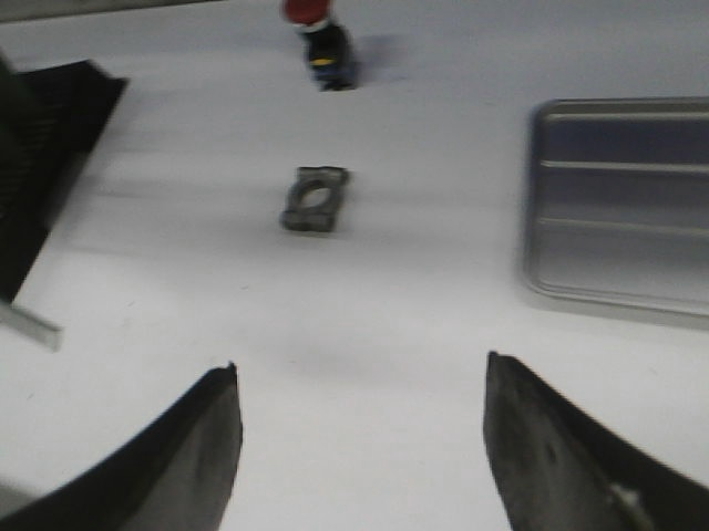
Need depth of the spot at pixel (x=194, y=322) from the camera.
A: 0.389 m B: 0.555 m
A
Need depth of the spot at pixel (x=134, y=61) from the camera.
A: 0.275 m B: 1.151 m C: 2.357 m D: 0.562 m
D
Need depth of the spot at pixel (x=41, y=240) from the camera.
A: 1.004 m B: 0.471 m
B
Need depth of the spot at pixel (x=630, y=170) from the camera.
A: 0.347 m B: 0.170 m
A
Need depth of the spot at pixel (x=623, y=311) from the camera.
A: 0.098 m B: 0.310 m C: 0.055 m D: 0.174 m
B
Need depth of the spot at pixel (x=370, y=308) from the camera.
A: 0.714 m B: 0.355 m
B
